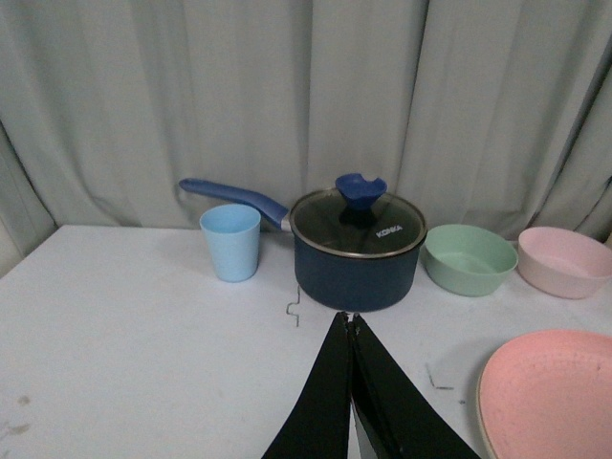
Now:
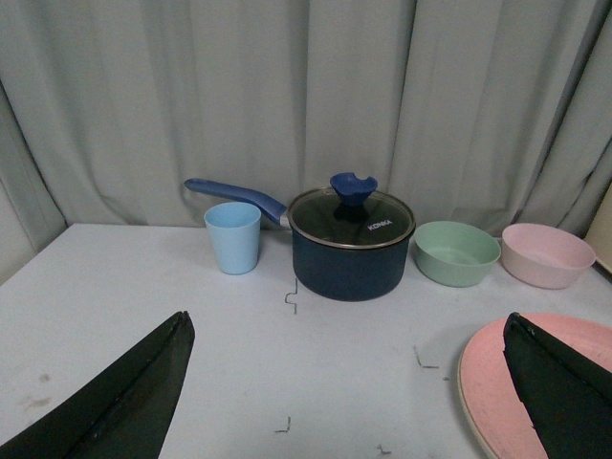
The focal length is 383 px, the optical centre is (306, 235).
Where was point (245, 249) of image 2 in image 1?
[243, 255]
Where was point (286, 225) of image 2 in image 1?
[287, 229]
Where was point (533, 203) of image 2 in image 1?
[551, 205]
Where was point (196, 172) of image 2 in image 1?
[192, 171]
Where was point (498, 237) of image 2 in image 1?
[514, 241]
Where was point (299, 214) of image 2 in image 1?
[302, 219]
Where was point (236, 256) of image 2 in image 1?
[234, 263]
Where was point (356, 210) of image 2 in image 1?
[363, 214]
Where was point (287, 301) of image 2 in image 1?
[288, 312]
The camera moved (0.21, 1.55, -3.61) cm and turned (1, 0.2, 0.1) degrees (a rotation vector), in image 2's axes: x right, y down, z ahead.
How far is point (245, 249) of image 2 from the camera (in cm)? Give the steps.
Same point in image 1: (243, 255)
Lens distortion: small
Corrected for the turn = (243, 255) rotated by (-1, -0.2, -0.1) degrees = (242, 262)
Parallax in y = 262 - 249 = 13 px
Pixels from centre = 262 - 235 = 27 px
Depth = (focal length * move down - pixels from centre * move ahead) / parallax = (383 * 1.55 - 27 * (-3.61)) / 13 = (593.65 - (-97.47)) / 13 = 691.12 / 13 = 53.2 cm
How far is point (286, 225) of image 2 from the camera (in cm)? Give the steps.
Same point in image 1: (287, 229)
Lens distortion: small
Corrected for the turn = (287, 229) rotated by (-1, -0.2, -0.1) degrees = (286, 236)
Parallax in y = 236 - 225 = 11 px
Pixels from centre = 236 - 235 = 1 px
Depth = (focal length * move down - pixels from centre * move ahead) / parallax = (383 * 1.55 - 1 * (-3.61)) / 11 = (593.65 - (-3.61)) / 11 = 597.26 / 11 = 54.3 cm
